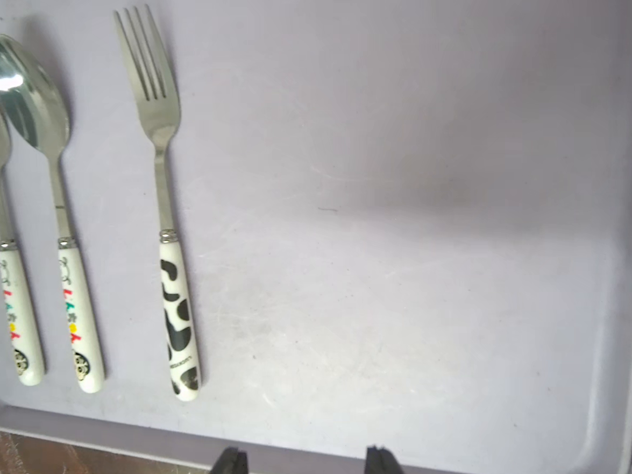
- If this photo were flipped vertically, top to bottom, would the cow-patterned fork seen at (168,199) be on the left or right side of the spoon seen at (37,108)?
A: left
B: right
- B
- If you pan a magnifier downward starting at the photo's top edge, which of the spoon seen at (37,108) or the cow-patterned fork seen at (168,199) does it pass over first?
A: the cow-patterned fork
B: the spoon
- B
